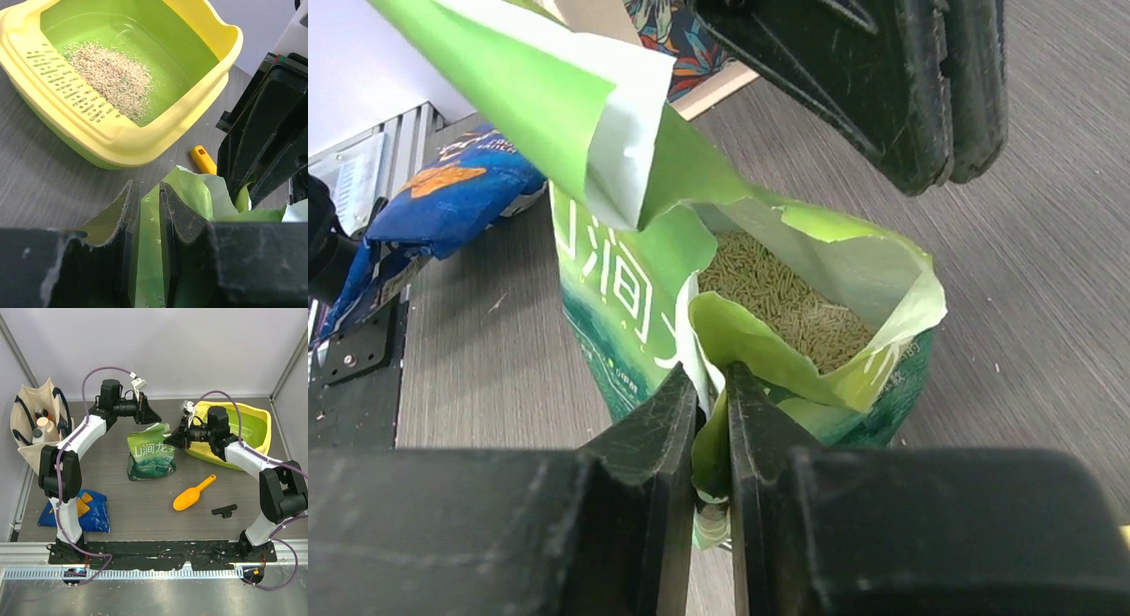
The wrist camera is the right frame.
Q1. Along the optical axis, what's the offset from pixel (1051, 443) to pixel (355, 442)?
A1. around 14.7 centimetres

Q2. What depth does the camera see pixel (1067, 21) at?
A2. around 42.3 centimetres

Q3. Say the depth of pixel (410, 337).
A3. around 47.1 centimetres

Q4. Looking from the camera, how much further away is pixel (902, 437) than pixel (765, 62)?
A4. around 17.0 centimetres

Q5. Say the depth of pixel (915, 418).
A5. around 30.6 centimetres

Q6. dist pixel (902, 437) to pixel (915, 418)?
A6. around 1.5 centimetres

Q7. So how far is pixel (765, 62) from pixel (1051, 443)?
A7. around 26.8 centimetres

